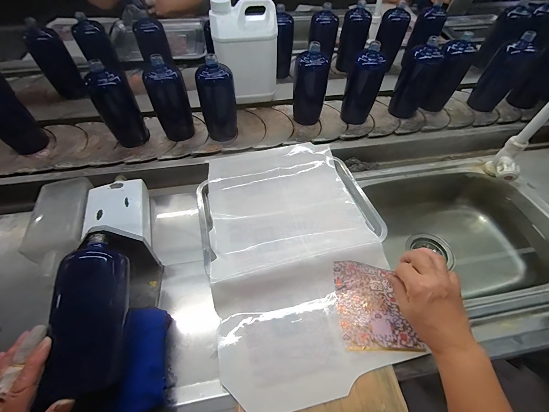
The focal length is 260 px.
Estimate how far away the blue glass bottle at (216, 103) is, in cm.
61.1
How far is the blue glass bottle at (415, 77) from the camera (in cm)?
67.9
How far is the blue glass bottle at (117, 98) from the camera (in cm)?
59.2
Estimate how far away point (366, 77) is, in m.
0.63
